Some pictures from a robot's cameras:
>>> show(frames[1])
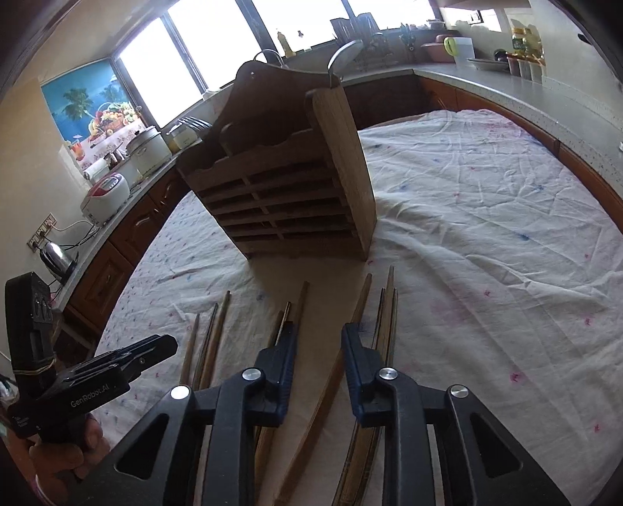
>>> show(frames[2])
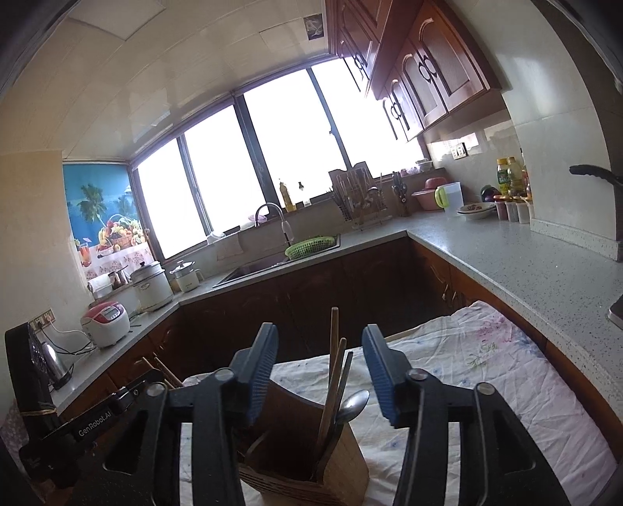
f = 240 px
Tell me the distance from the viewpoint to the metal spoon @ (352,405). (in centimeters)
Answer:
It's 15.3 cm away.
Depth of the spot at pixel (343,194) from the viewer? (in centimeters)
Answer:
I'd say 143.9 cm.
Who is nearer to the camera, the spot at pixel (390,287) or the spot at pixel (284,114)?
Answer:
The closer one is the spot at pixel (390,287).
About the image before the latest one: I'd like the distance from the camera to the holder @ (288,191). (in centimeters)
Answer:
It's 16.1 cm away.
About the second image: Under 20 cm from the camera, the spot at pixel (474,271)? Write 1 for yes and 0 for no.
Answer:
0
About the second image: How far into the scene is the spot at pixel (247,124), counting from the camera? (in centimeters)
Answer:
165.1 cm or so.
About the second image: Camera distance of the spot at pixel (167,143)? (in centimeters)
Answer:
That's 170.7 cm.
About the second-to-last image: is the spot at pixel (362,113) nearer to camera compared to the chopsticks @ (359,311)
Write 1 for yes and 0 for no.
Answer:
0
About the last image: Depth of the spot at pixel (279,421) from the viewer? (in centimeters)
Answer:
18.7 cm or so.
